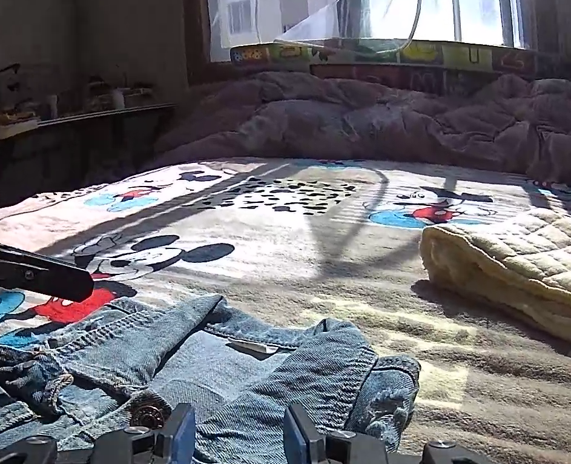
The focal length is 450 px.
Along the viewing direction, how far away is the spot at (61,461)?
1: 0.10 m
2: 0.07 m
-> 2
Along the viewing direction, how far away is the folded cream quilted blanket @ (560,280)?
1: 0.23 m
2: 0.34 m
-> 2
Along the viewing direction, how far away is the spot at (485,344)?
1: 0.49 m
2: 1.23 m
3: 0.77 m
4: 0.31 m
-> 4
Along the viewing direction, how far away is the small blue denim jacket @ (221,377)?
1: 0.25 m
2: 0.12 m
-> 1
Along the viewing direction, how far away is the spot at (260,298)?
1: 0.39 m
2: 0.20 m
-> 1
Along the viewing direction, how far away is the spot at (34,232)?
1: 0.67 m
2: 0.31 m
-> 1
